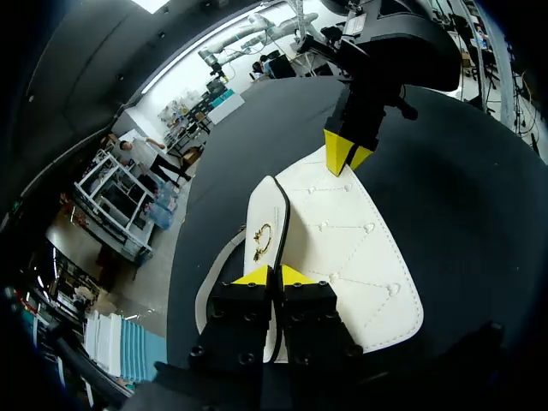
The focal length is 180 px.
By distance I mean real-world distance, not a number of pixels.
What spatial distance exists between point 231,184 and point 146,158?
4224 mm

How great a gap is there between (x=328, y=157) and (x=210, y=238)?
0.261 metres

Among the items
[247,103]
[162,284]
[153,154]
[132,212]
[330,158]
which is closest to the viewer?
[330,158]

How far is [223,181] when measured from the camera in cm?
46.5

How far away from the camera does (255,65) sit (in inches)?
168.95

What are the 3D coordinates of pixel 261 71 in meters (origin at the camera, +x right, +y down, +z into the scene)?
(-0.359, -3.842, 4.252)

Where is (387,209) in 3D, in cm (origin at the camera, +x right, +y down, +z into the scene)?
(12.7, 0.6, 17.5)

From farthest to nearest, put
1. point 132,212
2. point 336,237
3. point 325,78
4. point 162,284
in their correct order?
point 132,212 > point 162,284 > point 325,78 > point 336,237

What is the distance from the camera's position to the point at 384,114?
5.62 inches

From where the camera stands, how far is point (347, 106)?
0.144 m

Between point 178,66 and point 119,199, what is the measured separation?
4.406 metres

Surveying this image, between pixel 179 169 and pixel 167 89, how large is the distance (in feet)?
9.632

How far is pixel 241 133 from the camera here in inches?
26.51

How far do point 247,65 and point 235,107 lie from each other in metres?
4.609

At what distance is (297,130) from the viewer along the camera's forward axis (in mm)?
412

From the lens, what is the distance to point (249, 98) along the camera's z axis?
4.392ft

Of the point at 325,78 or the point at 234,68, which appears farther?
the point at 234,68

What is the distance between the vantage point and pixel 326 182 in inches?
6.94

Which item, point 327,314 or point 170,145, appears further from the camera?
point 170,145

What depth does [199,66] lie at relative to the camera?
405.3 cm

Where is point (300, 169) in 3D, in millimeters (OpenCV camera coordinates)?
(33, -41, 219)

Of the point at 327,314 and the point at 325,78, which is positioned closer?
the point at 327,314

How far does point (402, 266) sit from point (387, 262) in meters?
0.011
